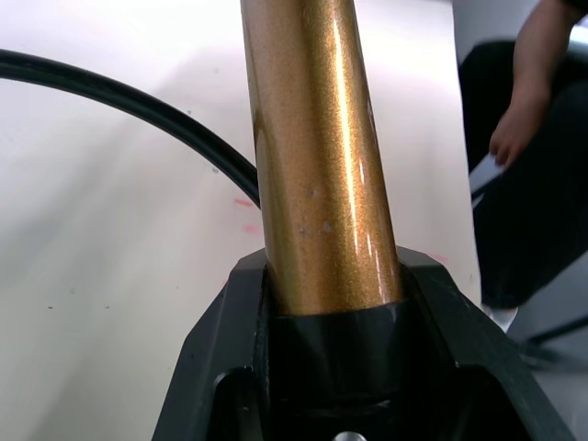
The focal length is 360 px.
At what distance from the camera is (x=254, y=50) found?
8.3 cm

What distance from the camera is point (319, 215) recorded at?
0.069 metres

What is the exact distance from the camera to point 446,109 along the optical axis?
0.974ft

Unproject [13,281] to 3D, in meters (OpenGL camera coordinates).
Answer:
(-0.117, -0.025, -0.150)

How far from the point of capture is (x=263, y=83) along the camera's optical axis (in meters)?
0.080

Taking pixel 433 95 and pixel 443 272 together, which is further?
pixel 433 95

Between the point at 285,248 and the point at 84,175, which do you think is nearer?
the point at 285,248

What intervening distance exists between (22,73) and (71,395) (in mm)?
106

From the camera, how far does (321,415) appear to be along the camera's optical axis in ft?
0.209

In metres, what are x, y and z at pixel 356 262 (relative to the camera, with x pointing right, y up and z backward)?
(0.012, -0.007, -0.068)

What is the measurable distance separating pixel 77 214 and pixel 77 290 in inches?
1.72

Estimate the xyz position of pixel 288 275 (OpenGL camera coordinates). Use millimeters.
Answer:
(-1, -10, -70)

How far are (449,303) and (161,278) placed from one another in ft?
0.423

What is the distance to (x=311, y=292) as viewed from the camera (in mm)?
68

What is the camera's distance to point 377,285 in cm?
6.8

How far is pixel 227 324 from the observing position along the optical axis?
0.061 metres

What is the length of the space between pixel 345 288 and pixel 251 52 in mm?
59

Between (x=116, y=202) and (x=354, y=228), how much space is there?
153mm

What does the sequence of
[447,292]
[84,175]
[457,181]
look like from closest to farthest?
[447,292] < [84,175] < [457,181]

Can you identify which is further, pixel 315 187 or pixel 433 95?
pixel 433 95

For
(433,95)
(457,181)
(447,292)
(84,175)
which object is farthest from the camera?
(433,95)

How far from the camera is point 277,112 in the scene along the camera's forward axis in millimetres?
76
